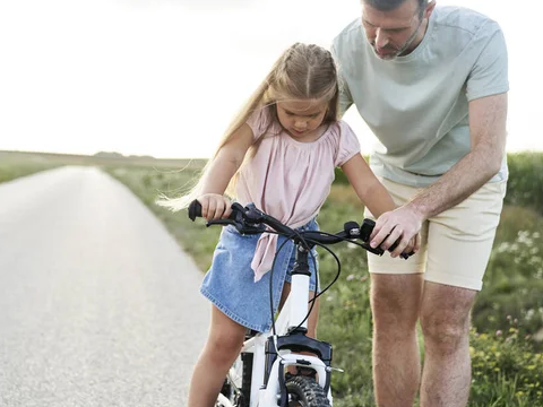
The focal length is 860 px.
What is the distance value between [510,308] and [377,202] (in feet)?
15.6

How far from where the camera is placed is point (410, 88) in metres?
3.53

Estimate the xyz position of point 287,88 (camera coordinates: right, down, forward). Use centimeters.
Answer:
(6, -41, 302)

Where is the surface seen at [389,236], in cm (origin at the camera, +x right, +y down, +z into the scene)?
(37, 11, 271)

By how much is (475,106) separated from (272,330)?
47.1 inches

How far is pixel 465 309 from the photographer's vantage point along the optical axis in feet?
11.6

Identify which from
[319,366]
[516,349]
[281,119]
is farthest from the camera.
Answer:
[516,349]

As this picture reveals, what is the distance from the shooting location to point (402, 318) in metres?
3.84

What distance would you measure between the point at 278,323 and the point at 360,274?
5521 mm

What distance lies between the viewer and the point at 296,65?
304 cm

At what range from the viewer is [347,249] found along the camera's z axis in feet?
33.2

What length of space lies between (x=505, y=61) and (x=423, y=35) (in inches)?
13.3

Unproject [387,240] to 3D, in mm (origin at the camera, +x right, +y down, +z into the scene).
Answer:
(366, 116, 2702)

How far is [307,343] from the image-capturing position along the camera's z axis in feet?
8.76

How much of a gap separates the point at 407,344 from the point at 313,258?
39.9 inches

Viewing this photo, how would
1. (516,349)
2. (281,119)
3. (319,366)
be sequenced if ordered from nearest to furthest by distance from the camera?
1. (319,366)
2. (281,119)
3. (516,349)

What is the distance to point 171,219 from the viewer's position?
17.1 metres

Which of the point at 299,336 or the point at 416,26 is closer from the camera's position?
the point at 299,336

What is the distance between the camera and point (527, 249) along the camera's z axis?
10442mm

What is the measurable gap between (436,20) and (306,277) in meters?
1.34

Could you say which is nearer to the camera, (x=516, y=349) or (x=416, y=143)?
(x=416, y=143)

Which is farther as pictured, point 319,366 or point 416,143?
point 416,143

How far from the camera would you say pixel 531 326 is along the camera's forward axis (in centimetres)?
719
